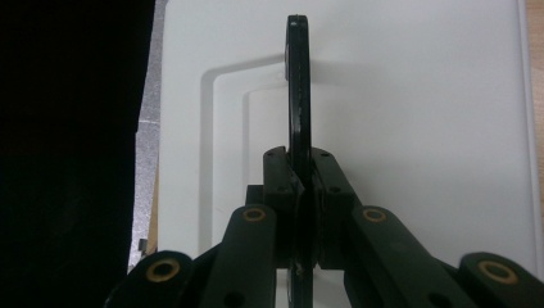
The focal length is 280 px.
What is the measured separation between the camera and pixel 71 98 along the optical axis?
87.6cm

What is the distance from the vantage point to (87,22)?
34.23 inches

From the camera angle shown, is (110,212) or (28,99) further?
(110,212)

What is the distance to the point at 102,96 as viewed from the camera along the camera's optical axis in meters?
0.948

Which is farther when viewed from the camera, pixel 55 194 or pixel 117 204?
pixel 117 204

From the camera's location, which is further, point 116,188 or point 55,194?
point 116,188

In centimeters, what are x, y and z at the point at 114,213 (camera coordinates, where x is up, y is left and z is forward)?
(-22.9, 59.8, 105.8)

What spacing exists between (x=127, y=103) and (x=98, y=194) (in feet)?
1.135

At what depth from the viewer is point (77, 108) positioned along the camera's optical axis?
894 mm

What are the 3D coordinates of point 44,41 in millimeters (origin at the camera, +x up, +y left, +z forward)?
(321, 652, 795)

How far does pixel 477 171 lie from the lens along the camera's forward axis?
7.12 inches

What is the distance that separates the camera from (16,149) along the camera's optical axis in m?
0.790

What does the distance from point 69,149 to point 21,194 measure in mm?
178

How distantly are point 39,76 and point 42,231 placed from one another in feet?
1.558

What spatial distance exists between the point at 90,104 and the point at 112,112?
2.96 inches

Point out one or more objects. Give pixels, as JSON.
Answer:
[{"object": "lid", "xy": [417, 128]}]

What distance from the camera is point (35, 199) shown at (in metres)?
0.843

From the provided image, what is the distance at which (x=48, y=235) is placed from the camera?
88.1 cm
